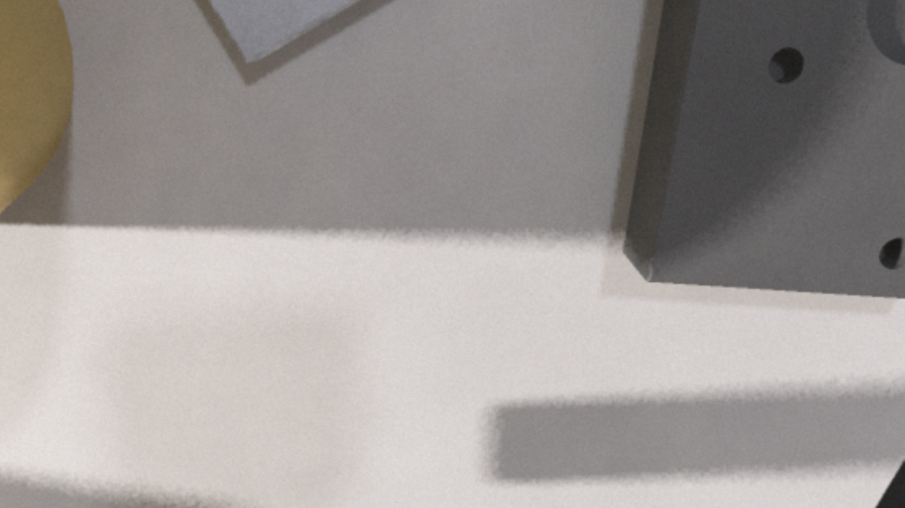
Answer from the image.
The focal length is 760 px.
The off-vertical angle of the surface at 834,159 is 90°.
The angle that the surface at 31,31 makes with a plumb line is 10°.
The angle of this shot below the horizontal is 73°.
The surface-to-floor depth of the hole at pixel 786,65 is 0.4 cm.
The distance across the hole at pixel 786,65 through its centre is 0.5 cm.
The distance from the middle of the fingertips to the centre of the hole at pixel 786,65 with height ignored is 9.5 cm.
